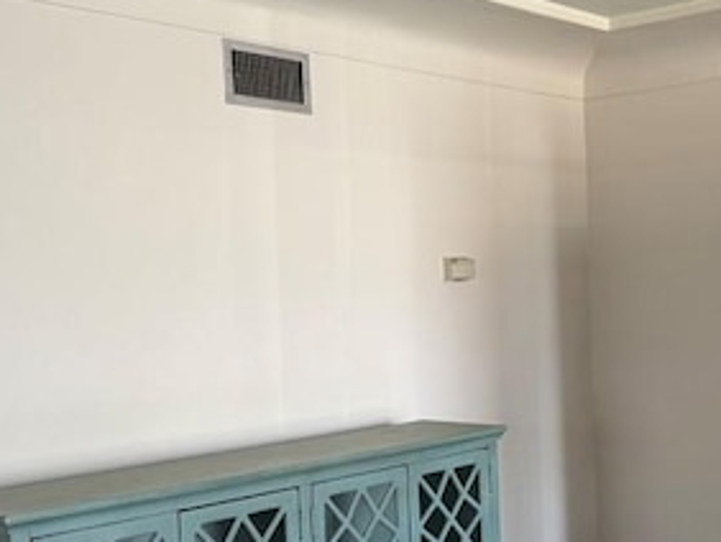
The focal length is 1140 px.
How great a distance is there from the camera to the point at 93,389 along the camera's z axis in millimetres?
3419

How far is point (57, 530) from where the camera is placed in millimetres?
2796

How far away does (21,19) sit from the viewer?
10.9ft

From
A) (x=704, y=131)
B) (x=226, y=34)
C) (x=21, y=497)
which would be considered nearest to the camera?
(x=21, y=497)

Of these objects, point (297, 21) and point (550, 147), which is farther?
point (550, 147)

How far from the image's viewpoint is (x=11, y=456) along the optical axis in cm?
324

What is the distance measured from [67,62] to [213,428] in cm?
119

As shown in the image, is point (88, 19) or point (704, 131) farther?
point (704, 131)

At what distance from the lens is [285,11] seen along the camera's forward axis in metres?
3.96

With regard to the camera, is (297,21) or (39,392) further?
(297,21)

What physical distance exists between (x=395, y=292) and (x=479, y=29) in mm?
1056

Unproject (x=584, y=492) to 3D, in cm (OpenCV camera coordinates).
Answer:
(102, 100, 508)

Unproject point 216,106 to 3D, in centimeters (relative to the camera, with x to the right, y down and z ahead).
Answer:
(-45, -52, 376)

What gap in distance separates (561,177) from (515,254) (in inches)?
18.2

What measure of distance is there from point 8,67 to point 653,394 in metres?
2.96

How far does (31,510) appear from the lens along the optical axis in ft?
9.06

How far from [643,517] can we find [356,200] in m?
2.00

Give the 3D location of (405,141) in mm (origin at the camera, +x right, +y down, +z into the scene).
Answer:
(175, -488, 4381)

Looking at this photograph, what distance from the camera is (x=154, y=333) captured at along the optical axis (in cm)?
357

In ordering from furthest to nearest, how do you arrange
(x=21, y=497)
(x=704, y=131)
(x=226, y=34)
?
(x=704, y=131)
(x=226, y=34)
(x=21, y=497)

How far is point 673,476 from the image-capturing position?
4830mm

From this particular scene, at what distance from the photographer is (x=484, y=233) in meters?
4.70

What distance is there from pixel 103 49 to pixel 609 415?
2.77 m
